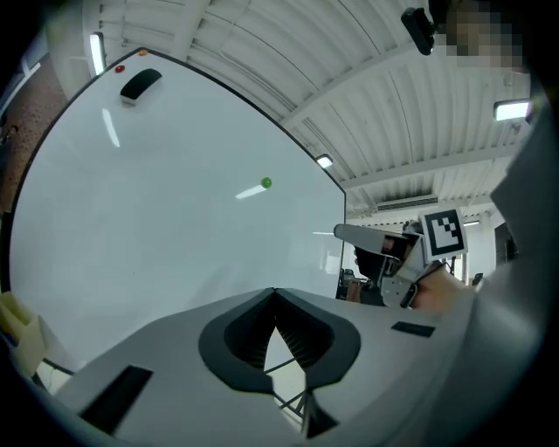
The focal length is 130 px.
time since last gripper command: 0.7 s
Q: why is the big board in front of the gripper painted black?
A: it isn't black, its surface is white.
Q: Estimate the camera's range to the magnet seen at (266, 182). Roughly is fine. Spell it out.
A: Three hundred eighty-one millimetres
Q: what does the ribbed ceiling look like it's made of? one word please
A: metal
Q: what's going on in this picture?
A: a fisheye view past a gripper's black fingers shows a big whiteboard in a room with a white ribbed ceiling, with another gripper-like device off to the right.
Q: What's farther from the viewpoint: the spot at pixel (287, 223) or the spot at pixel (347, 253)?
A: The spot at pixel (347, 253)
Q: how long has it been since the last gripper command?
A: 0.7 s
